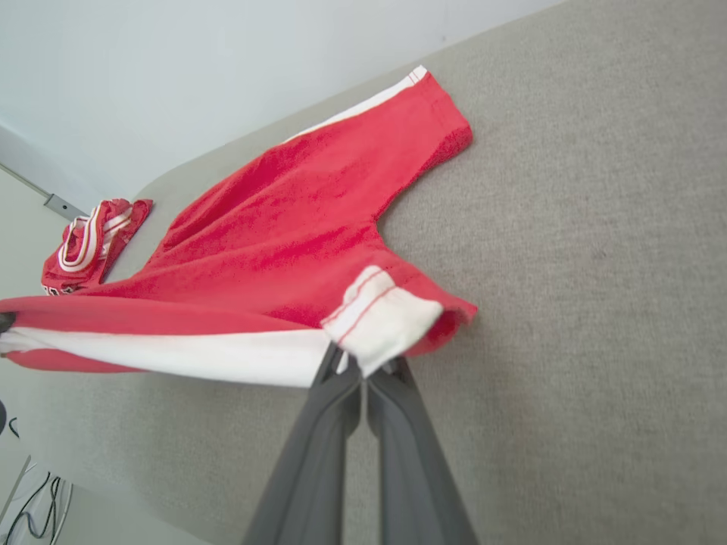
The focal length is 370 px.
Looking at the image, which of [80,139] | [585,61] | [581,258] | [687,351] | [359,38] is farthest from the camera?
[80,139]

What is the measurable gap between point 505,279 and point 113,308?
22.4cm

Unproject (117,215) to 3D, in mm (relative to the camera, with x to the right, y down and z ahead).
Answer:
(-348, -80, 521)

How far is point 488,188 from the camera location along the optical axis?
0.244 metres

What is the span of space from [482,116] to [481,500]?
0.842ft

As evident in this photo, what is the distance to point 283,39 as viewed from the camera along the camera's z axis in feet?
2.170

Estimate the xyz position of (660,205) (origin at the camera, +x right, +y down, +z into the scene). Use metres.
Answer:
(0.154, -0.035, 0.188)

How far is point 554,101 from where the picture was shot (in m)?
0.258

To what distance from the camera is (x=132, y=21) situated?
0.683 metres

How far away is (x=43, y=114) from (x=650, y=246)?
130.3 centimetres

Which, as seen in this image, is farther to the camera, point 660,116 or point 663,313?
point 660,116

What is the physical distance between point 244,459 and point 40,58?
1025mm

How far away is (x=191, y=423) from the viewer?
0.958ft

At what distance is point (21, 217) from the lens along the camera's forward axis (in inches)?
41.66

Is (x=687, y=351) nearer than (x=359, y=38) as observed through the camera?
Yes

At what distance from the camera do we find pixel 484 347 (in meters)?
0.199

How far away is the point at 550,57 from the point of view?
0.945 feet
